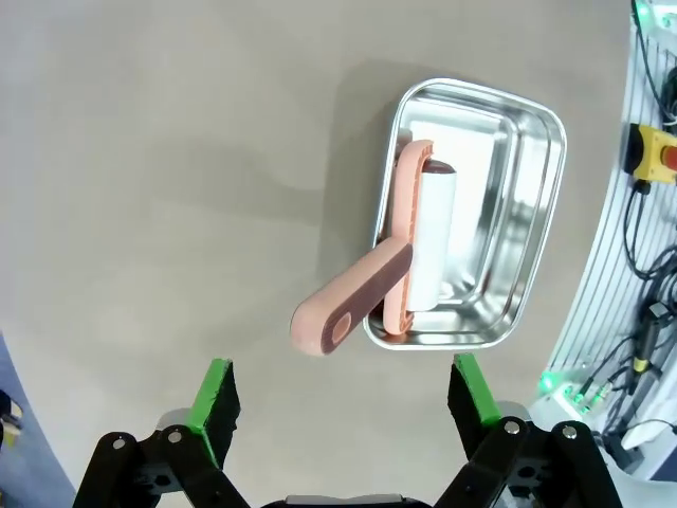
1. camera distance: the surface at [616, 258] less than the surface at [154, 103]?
nope
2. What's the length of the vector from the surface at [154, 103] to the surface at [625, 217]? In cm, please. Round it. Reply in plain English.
It's about 63 cm.
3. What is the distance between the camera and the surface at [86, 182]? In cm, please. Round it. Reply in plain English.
It's 24 cm away.
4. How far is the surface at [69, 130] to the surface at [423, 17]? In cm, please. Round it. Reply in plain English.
That's roughly 27 cm.
